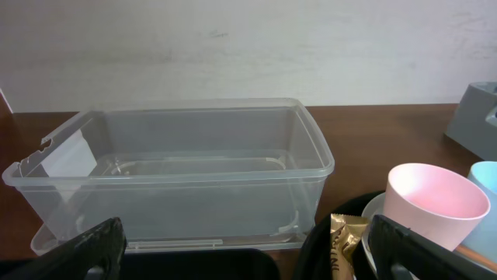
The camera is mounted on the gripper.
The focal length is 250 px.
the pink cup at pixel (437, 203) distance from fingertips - 251mm
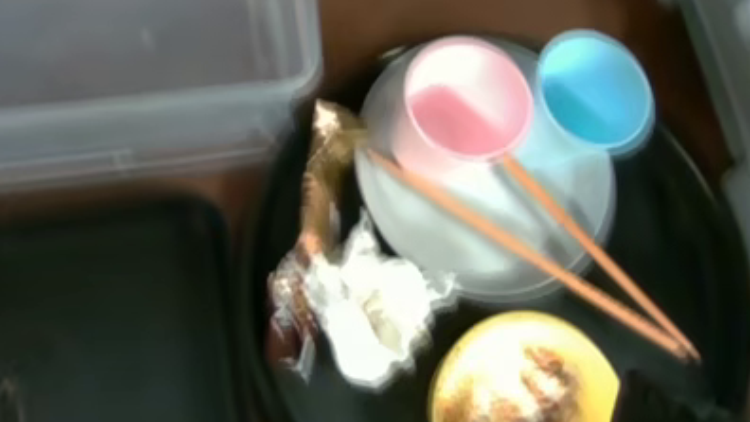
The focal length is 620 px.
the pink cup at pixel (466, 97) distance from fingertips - 329mm
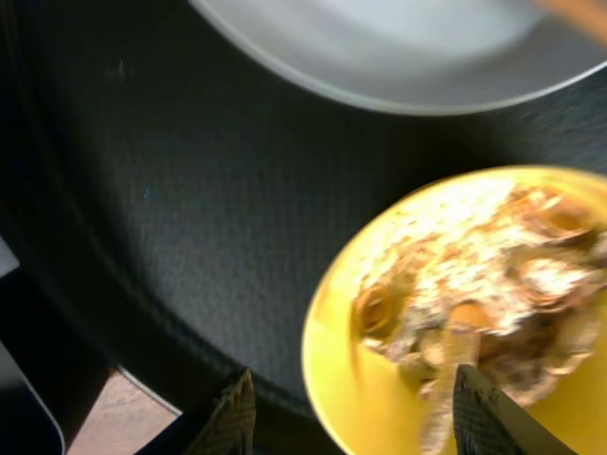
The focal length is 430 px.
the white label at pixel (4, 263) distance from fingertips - 150mm
